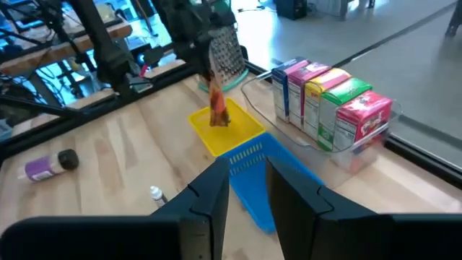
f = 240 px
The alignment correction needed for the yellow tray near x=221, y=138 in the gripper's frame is 2.9 centimeters to the left and 14.8 centimeters down.
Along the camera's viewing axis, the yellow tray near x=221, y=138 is 53.0 centimeters out.
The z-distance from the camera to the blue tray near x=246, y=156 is 43.7 centimeters.
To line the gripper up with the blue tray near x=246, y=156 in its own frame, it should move 2.0 centimeters to the right and 14.4 centimeters down.
